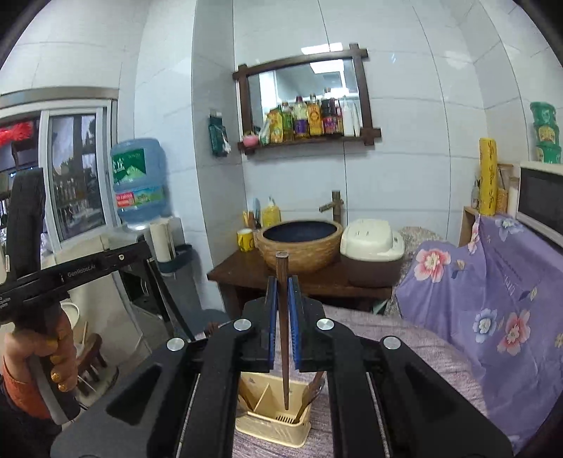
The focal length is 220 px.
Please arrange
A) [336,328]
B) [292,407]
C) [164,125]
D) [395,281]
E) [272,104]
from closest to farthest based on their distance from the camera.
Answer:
[336,328], [292,407], [395,281], [164,125], [272,104]

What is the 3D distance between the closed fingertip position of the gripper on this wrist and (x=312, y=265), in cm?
70.6

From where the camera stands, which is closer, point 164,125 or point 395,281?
point 395,281

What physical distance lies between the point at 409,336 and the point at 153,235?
94.4cm

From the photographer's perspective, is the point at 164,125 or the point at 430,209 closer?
the point at 164,125

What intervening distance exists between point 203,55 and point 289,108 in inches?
21.66

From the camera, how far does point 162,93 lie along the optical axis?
81.9 centimetres

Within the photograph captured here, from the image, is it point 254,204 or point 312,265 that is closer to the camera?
point 312,265

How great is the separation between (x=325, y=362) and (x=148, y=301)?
1.142 m

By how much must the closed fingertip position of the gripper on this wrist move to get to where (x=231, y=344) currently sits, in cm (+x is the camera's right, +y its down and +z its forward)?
(-1.9, 0.5, -6.2)

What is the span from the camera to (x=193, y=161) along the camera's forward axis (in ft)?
2.841

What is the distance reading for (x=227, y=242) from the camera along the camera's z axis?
1099 mm

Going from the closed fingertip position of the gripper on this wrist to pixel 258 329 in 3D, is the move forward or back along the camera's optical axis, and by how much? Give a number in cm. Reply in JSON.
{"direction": "back", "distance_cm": 4.9}

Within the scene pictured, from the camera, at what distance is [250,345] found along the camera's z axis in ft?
0.236

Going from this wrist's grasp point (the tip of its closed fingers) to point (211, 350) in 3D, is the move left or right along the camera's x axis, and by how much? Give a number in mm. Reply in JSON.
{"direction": "left", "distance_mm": 26}

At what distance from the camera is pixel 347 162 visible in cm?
103.4

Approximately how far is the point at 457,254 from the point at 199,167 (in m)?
1.108

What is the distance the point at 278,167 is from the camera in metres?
1.164

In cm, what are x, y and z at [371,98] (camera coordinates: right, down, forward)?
(44.9, -65.2, 88.6)

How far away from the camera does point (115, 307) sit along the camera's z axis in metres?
0.859

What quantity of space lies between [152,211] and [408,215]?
1.262 meters

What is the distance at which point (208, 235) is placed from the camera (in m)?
0.970

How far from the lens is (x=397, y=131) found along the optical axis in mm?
894

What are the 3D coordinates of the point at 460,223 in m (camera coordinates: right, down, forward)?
(0.979, -0.023, 0.891)

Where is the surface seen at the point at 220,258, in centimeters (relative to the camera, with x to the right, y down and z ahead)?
(-30.8, 15.7, 105.2)

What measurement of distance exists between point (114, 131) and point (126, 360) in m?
1.292

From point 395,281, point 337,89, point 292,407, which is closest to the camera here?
point 292,407
